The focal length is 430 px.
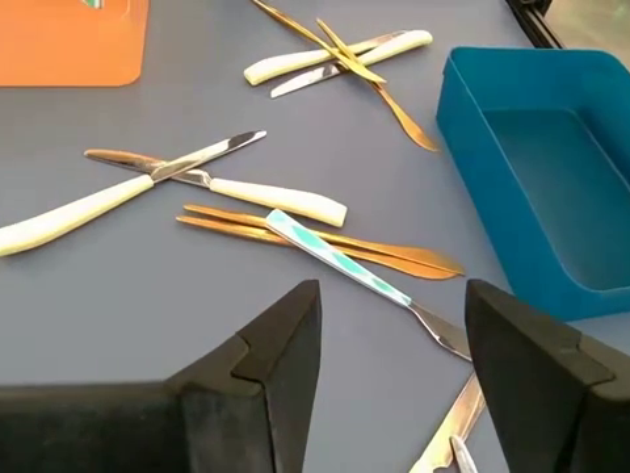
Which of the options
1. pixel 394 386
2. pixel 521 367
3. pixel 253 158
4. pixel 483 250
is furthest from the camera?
pixel 253 158

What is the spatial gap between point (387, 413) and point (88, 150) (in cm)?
30.7

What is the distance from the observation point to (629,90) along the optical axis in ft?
1.25

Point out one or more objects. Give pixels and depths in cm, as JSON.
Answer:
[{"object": "teal-striped white handle", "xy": [339, 258], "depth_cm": 30.6}]

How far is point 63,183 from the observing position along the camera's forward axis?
336 millimetres

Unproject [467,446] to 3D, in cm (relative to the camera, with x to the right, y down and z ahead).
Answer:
(9.2, 12.6, 24.6)

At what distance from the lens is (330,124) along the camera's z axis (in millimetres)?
401

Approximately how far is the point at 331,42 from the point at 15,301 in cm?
38.8

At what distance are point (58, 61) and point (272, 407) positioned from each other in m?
0.41

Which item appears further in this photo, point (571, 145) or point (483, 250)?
point (571, 145)

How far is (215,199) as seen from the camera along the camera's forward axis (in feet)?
1.11

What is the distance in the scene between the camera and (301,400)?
83 mm

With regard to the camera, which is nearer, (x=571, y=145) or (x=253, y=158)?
(x=253, y=158)

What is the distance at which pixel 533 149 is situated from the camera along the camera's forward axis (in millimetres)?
404

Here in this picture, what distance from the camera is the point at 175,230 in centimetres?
32.0

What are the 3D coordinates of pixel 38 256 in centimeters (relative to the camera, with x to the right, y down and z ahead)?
(-18.6, 1.4, 29.9)

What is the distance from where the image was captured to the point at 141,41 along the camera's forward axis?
40.8 cm

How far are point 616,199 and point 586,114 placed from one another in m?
0.11
